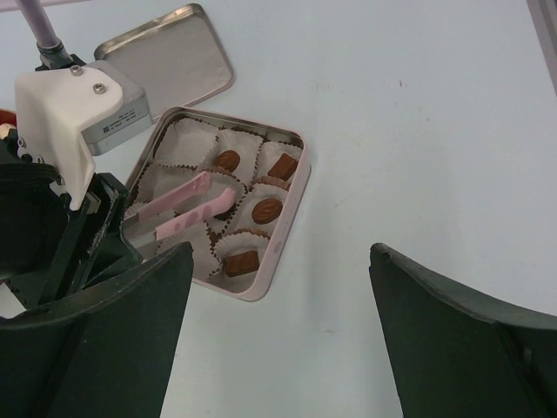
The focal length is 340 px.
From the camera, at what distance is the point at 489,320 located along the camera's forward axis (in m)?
0.066

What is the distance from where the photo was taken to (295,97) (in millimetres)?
445

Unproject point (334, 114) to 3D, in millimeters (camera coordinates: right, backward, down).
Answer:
(65, -425, -121)

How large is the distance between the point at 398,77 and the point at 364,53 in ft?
0.197

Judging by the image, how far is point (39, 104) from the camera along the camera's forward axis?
6.58 inches

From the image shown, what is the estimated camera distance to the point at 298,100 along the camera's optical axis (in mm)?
442

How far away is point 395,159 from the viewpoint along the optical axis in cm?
39.1

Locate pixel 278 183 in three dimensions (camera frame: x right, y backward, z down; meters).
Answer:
(-0.005, -0.377, -0.031)

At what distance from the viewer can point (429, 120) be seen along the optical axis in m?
0.401

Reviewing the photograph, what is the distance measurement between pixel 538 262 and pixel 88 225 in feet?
1.284

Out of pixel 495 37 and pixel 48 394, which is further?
pixel 495 37

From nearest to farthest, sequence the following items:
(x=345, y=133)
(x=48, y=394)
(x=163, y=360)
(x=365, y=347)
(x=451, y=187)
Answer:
(x=48, y=394) → (x=163, y=360) → (x=365, y=347) → (x=451, y=187) → (x=345, y=133)

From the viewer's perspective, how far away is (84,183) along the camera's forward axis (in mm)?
182

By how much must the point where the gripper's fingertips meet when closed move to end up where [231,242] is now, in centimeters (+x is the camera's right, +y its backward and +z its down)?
(-5.2, -21.3, 1.6)

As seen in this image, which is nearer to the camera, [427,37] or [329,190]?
[329,190]

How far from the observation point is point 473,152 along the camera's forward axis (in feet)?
1.242

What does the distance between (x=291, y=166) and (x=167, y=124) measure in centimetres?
16.1

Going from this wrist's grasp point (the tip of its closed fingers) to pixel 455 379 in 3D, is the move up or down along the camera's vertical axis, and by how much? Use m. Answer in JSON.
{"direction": "down", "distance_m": 0.021}

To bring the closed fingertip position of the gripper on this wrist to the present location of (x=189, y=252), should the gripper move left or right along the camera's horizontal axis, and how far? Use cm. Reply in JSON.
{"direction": "left", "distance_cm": 3.9}

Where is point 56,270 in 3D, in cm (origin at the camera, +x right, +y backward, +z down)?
(-13.2, -19.6, 3.4)

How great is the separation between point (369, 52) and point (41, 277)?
1.440ft

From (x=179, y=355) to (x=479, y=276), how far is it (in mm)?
315

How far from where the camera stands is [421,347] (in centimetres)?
9.4

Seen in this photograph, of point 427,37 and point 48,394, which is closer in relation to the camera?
point 48,394

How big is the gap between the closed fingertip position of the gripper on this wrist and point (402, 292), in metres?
0.058

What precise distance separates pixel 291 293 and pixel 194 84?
1.052 ft

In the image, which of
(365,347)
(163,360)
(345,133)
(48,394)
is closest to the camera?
(48,394)
